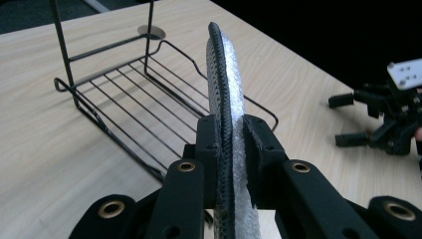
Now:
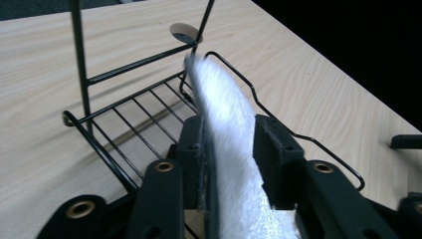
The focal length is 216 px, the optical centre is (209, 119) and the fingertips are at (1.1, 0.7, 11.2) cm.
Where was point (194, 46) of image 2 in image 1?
[147, 36]
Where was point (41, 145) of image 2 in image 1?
[42, 112]
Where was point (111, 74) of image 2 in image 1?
[86, 54]
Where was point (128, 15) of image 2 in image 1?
[103, 22]
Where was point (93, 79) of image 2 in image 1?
[72, 58]
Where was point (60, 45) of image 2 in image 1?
[49, 47]
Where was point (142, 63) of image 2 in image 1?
[108, 47]
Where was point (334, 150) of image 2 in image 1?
[276, 111]
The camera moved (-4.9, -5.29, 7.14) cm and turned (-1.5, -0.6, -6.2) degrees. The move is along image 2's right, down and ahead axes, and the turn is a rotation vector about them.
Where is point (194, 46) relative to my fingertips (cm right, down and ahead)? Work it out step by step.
Same point in image 1: (147, 36)
Lens distortion: small
With the camera's turn undone = (147, 36) rotated by (1.5, 0.6, 6.2) degrees = (158, 24)
Parallax in x = 158 − 194 = -36 px
Pixels from centre = 158 − 209 = -51 px
Depth = (focal length × move right − pixels from centre × move ahead) / parallax = (216 × (-4.9) − (-51) × 7.14) / (-36) = (-1058.4 − (-364.14)) / (-36) = -694.26 / (-36) = 19.3 cm
Right of the camera = (x − centre x) × depth / focal length = (194 − 209) × 19.3 / 216 = -1.3 cm
Down from the camera = (y − centre y) × depth / focal length = (46 − 119) × 19.3 / 216 = -6.5 cm
From the fingertips = (right, down, depth) − fingertips = (-1.3, -6.5, 19.3) − (1.1, 0.7, 11.2) = (-2.4, -7.2, 8.1) cm
Is that point where the fingertips would close? no
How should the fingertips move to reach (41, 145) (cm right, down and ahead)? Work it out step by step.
Same point in image 1: (42, 112)
Lens distortion: small
With the camera's turn undone = (42, 112) rotated by (1.5, 0.6, 6.2) degrees = (47, 89)
Parallax in y = 89 − 145 = -56 px
Pixels from centre = 89 − 119 = -30 px
Depth = (focal length × move down − pixels from centre × move ahead) / parallax = (216 × (-5.29) − (-30) × 7.14) / (-56) = (-1142.64 − (-214.2)) / (-56) = -928.44 / (-56) = 16.6 cm
Right of the camera ≈ -13.1 cm
Down from the camera ≈ 2.1 cm
From the fingertips = (right, down, depth) − fingertips = (-13.1, 2.1, 16.6) − (1.1, 0.7, 11.2) = (-14.2, 1.4, 5.4) cm
Is that point where the fingertips would close? no
